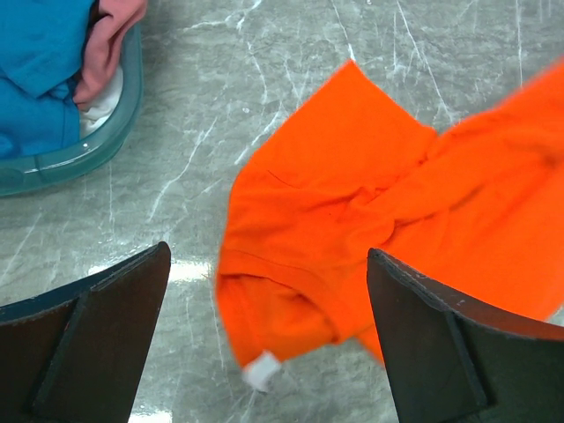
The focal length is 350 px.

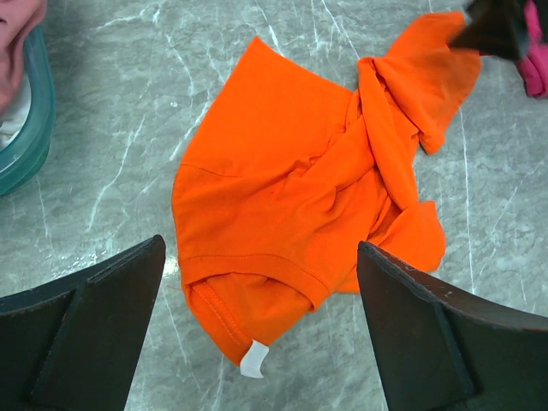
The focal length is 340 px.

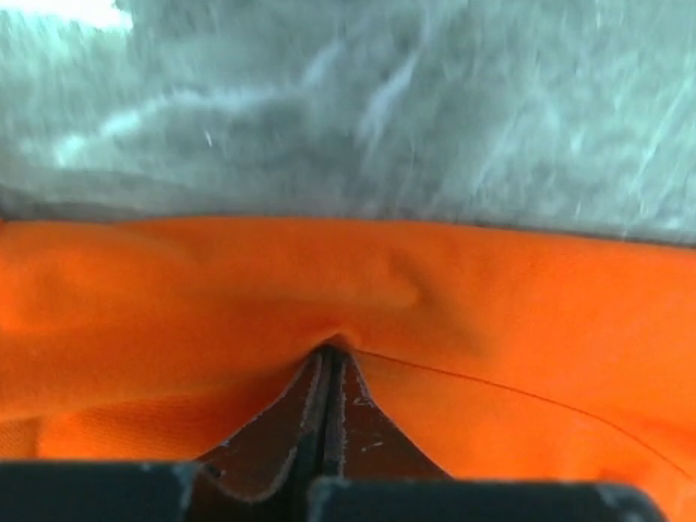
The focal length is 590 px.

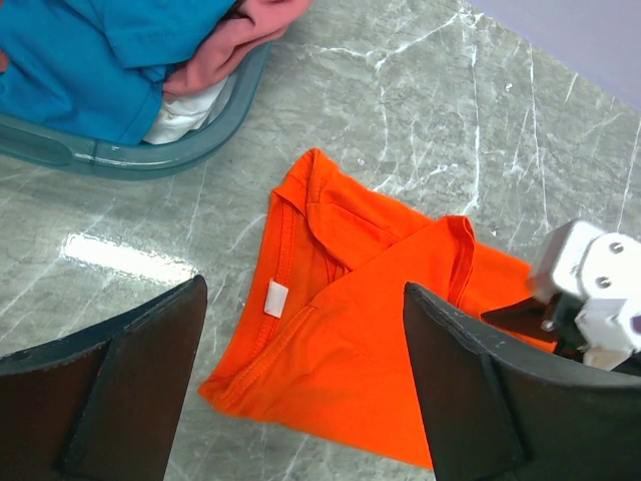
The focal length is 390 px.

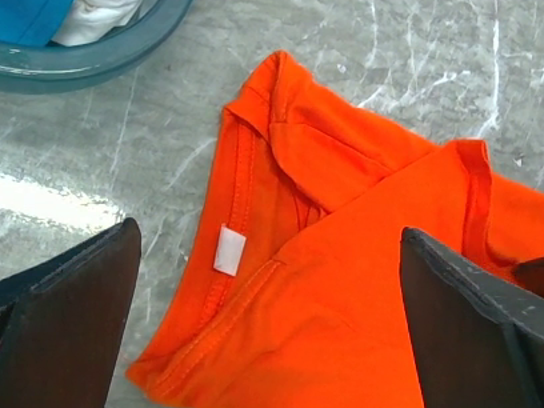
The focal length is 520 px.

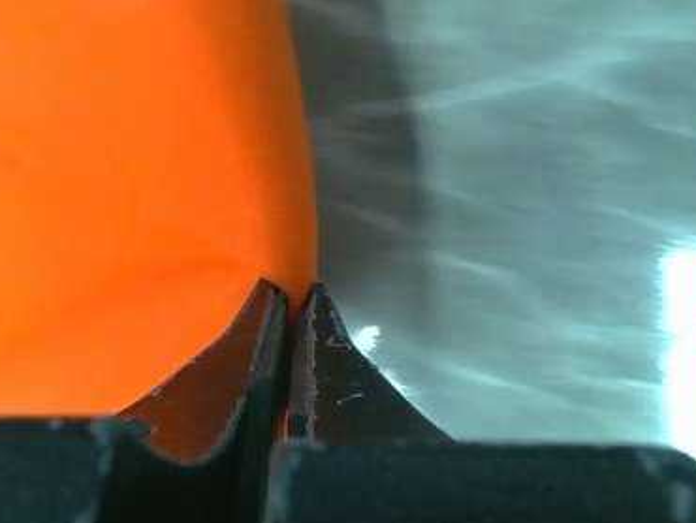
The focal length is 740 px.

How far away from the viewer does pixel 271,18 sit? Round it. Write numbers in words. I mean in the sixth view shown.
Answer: Eighteen centimetres
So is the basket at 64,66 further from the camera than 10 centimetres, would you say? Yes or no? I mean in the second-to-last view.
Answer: Yes
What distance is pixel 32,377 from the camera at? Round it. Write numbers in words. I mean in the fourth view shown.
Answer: Six centimetres
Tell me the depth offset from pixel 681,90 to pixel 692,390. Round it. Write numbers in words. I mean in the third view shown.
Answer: Three centimetres
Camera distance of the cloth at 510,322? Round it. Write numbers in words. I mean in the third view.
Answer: Fifteen centimetres
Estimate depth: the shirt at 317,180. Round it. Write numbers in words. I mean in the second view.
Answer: Thirty-five centimetres
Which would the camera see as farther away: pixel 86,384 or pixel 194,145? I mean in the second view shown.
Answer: Pixel 194,145
